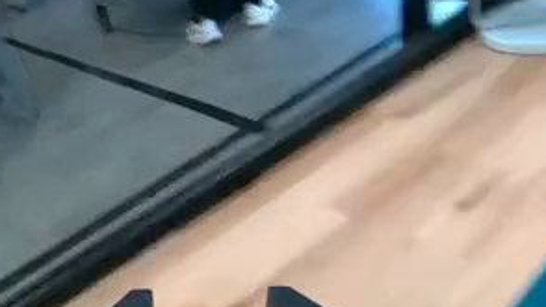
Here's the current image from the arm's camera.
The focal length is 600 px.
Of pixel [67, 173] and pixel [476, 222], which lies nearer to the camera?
pixel [476, 222]

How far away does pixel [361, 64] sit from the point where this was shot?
2.77 metres

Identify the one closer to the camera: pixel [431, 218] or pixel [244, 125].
pixel [431, 218]

